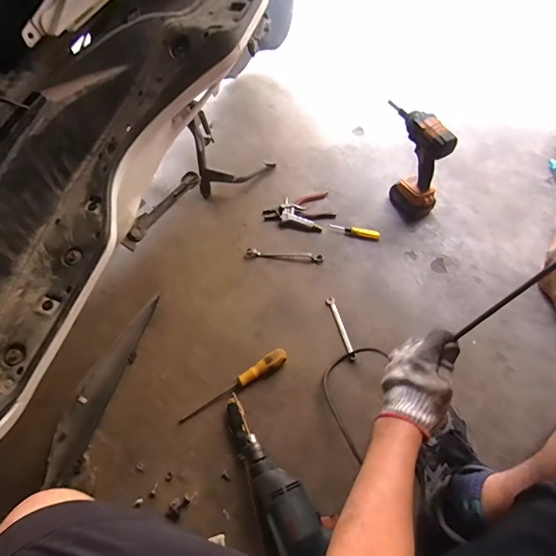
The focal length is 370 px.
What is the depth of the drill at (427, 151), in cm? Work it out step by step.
Opposite edges: (414, 111), (414, 222)
True span parallel to the image plane ~ 28.4 cm
Span in pixels = 222 - 111 = 111 px
Depth = focal length * true span / span in pixels = 370 * 28.4 / 111 = 94.7 cm
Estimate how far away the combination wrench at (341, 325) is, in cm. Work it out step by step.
Opposite edges: (328, 297), (352, 361)
True span parallel to the image plane ~ 15.2 cm
Span in pixels = sqrt((352 - 328)**2 + (361 - 297)**2) = 68 px
Depth = focal length * true span / span in pixels = 370 * 15.2 / 68 = 82.7 cm
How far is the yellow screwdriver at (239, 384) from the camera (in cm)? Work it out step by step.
Opposite edges: (180, 424), (282, 349)
True span parallel to the image plane ~ 25.4 cm
Span in pixels = sqrt((282 - 180)**2 + (424 - 349)**2) = 127 px
Depth = focal length * true span / span in pixels = 370 * 25.4 / 127 = 74.0 cm
